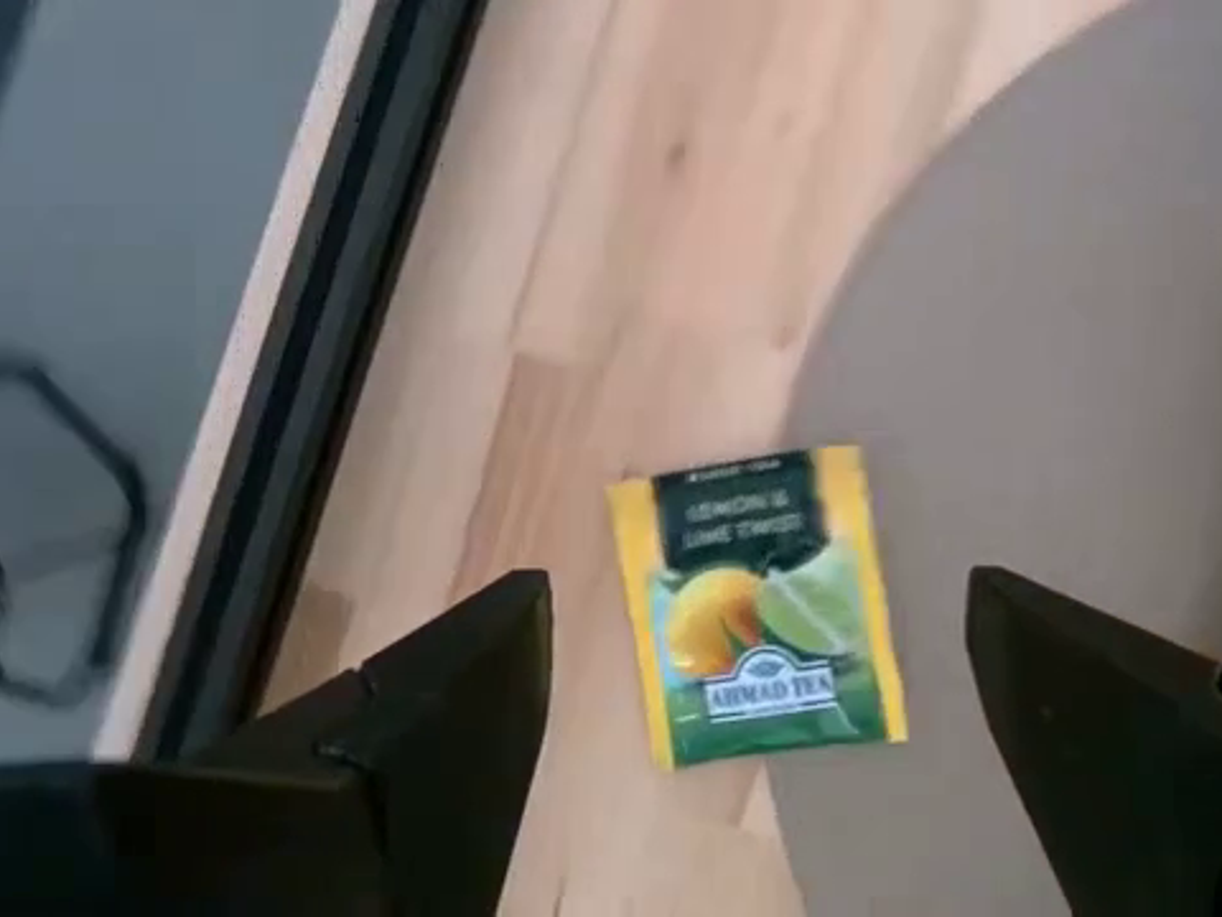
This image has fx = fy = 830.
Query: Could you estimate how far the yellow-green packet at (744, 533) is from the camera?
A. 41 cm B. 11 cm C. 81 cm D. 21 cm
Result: D
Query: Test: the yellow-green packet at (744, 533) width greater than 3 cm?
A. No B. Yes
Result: B
